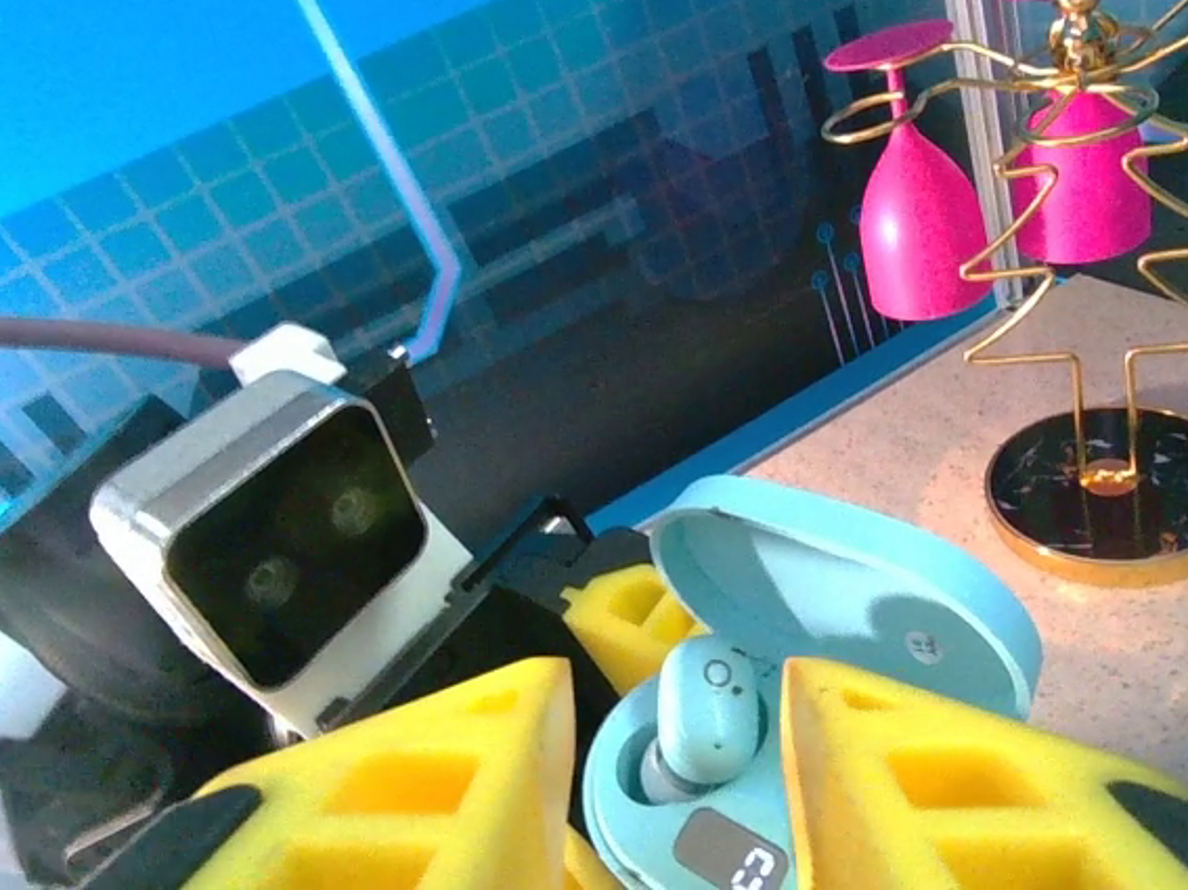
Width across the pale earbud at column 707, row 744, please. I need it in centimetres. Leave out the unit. 1.5
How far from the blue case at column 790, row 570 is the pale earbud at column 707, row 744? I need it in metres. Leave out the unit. 0.028
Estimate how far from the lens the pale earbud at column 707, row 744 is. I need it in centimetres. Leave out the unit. 11.7
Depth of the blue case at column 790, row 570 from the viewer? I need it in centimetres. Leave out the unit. 12.3
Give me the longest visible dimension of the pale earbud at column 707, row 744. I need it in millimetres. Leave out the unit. 24
